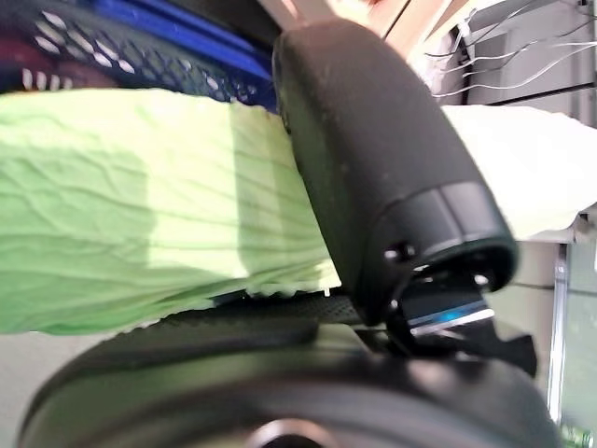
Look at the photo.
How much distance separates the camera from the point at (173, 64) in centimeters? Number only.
36.5
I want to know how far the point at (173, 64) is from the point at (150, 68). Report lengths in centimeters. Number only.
3.2
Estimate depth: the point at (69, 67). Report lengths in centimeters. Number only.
34.3
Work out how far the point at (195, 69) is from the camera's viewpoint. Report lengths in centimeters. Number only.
37.4
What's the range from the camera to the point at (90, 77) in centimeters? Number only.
36.2
